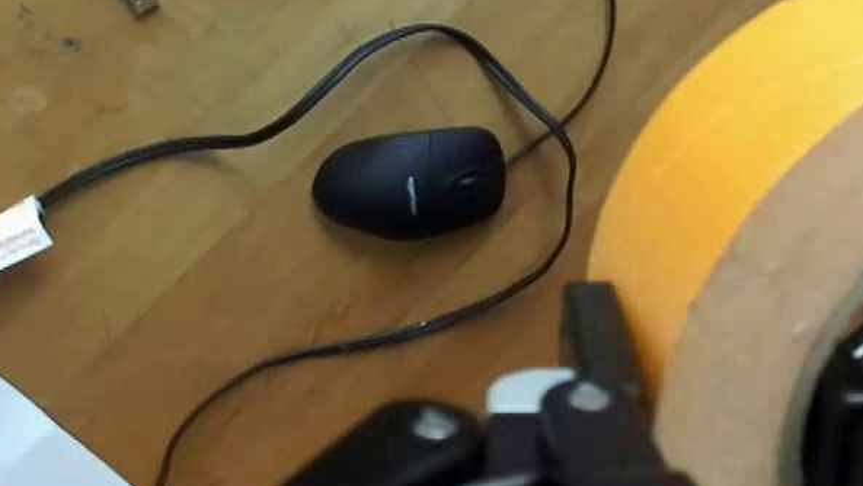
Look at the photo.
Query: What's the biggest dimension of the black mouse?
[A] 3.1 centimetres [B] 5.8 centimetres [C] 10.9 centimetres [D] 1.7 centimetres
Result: [C] 10.9 centimetres
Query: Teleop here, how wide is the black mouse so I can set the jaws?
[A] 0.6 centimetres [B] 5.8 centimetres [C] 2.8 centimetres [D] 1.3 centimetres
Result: [B] 5.8 centimetres
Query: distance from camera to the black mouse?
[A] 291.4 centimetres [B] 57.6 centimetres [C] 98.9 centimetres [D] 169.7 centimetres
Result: [B] 57.6 centimetres
